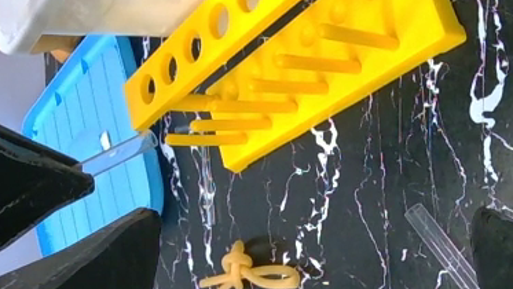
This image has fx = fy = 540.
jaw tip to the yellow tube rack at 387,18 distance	9 inches
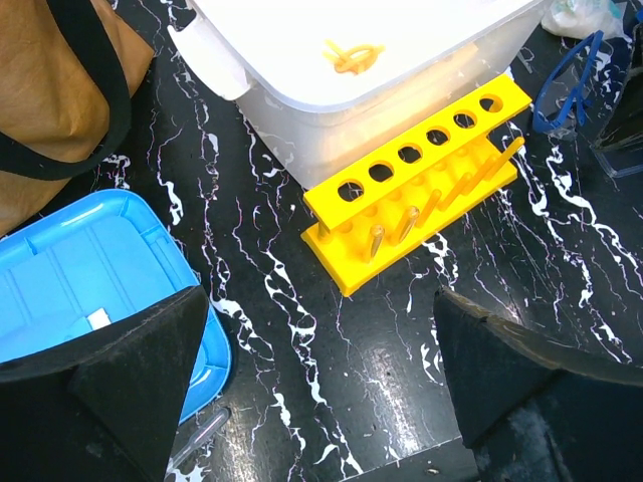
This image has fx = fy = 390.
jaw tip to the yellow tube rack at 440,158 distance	9 inches
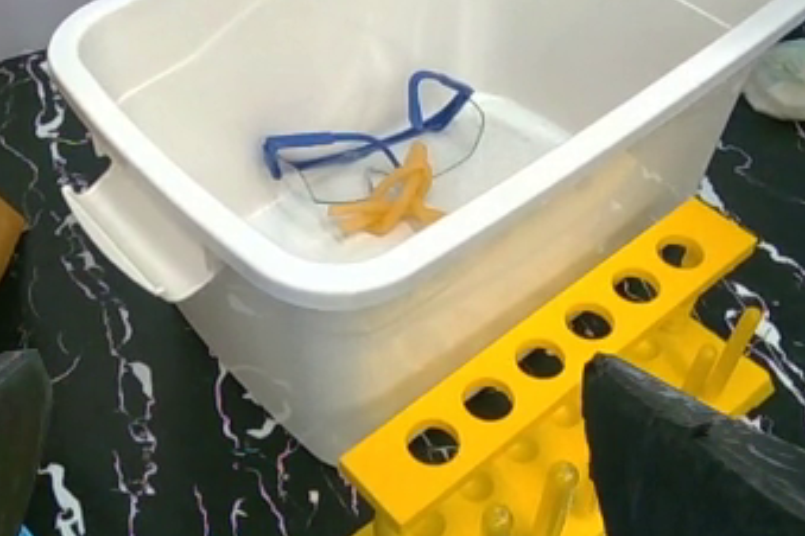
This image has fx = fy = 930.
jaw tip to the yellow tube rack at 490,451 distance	10 inches
